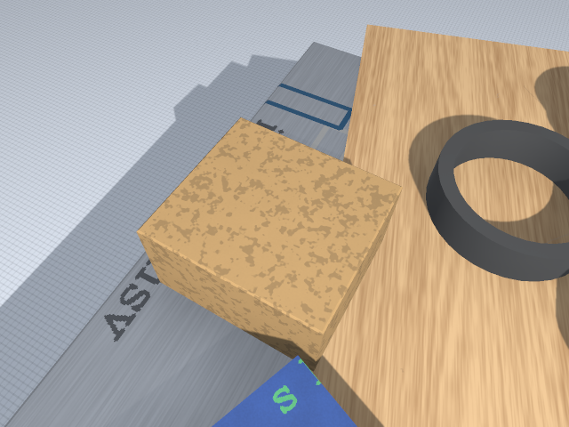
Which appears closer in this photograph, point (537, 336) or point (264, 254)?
point (264, 254)

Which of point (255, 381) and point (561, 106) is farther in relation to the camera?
point (561, 106)

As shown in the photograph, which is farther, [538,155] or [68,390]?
[538,155]

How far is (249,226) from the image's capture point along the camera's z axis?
187mm

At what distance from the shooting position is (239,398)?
0.644 feet

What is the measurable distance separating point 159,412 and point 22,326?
0.840 meters

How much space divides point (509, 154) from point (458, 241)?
0.079 meters

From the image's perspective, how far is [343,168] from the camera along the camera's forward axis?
0.206 meters

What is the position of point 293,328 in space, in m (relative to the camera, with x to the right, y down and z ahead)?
(0.004, 0.044, 0.173)

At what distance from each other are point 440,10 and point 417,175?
1.510 m

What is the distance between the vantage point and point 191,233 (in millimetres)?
185

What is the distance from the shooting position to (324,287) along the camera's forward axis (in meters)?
0.172

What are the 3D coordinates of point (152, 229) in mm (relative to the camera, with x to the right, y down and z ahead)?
(-55, 6, 185)

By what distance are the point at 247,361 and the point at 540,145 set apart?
204 millimetres

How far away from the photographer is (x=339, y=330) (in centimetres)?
21.3

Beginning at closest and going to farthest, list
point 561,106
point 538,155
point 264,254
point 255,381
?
point 264,254, point 255,381, point 538,155, point 561,106

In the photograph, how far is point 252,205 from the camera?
19.3 cm

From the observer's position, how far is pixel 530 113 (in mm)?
301

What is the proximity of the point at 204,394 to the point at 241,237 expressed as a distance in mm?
73

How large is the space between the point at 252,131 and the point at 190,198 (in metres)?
0.048

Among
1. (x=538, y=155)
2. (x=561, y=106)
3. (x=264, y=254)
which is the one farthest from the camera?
(x=561, y=106)

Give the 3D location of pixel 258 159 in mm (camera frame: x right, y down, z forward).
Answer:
(-12, -25, 208)

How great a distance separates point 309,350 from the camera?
18.3 cm
